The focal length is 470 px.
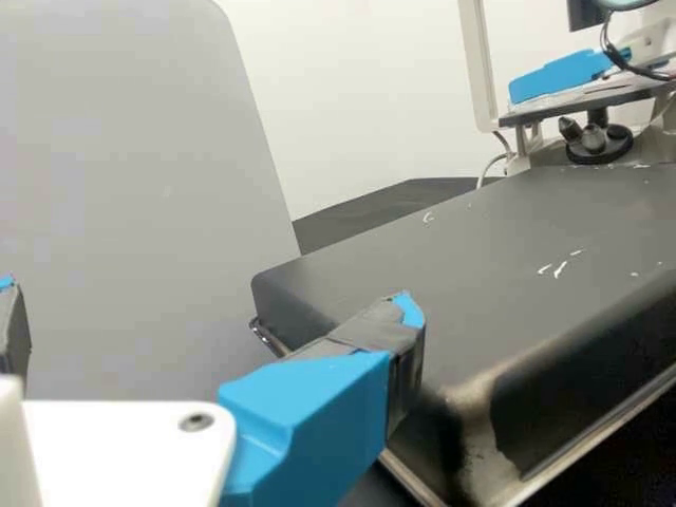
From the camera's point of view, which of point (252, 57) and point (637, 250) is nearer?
point (637, 250)

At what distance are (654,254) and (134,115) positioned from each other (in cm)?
37.6

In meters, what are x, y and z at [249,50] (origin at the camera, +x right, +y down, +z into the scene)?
(-0.278, -0.664, 1.543)

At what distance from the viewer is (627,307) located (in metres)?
0.223

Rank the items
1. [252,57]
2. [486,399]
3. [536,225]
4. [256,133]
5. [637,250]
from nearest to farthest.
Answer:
[486,399] → [637,250] → [536,225] → [256,133] → [252,57]

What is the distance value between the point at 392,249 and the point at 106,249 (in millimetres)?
230

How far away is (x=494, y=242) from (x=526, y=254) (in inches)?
1.45

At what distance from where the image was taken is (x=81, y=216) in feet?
1.212

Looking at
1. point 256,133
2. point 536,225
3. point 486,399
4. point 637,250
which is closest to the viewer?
point 486,399

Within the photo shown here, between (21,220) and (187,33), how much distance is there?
20.0cm

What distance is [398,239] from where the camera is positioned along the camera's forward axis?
41.4cm

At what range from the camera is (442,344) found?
8.92 inches

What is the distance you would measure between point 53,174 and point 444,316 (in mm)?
303

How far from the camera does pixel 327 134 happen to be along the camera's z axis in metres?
1.716

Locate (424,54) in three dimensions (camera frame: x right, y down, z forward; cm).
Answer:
(29.7, -67.5, 160.1)

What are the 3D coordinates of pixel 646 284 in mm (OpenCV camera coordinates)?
(152, 14, 234)

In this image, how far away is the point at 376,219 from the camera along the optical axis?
1.403 metres

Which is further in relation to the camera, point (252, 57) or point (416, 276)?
point (252, 57)

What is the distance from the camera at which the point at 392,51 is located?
1706 mm

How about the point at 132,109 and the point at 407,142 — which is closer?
the point at 132,109

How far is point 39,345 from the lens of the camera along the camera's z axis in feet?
1.181

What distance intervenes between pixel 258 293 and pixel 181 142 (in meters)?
0.145

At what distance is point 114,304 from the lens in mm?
385
